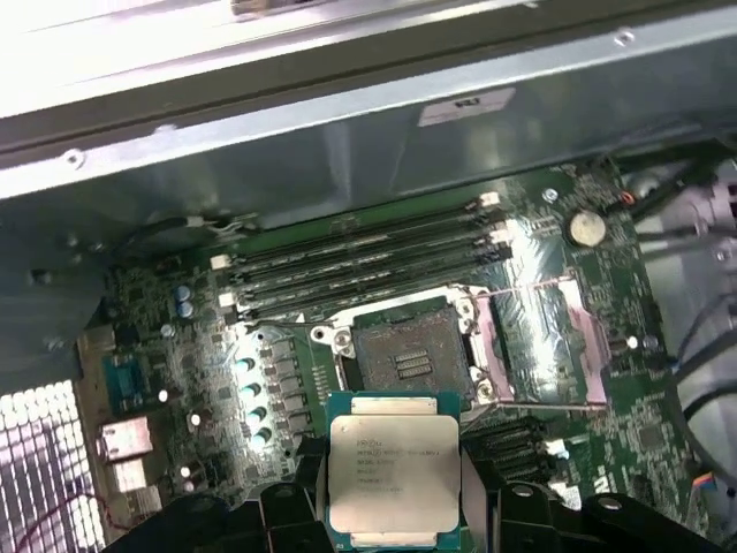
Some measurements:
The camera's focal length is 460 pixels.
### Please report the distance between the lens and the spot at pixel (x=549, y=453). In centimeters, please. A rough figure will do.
I'd say 24 centimeters.

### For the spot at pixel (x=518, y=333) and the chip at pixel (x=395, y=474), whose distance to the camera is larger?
My answer is the spot at pixel (x=518, y=333).

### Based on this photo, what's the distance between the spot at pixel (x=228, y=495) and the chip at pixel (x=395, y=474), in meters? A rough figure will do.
Close to 0.15 meters.

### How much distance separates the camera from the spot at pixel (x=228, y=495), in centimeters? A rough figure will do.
I'd say 25 centimeters.

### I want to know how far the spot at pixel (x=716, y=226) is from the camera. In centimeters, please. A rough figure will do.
The spot at pixel (x=716, y=226) sits about 27 centimeters away.

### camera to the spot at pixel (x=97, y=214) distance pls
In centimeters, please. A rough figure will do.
16 centimeters from the camera.

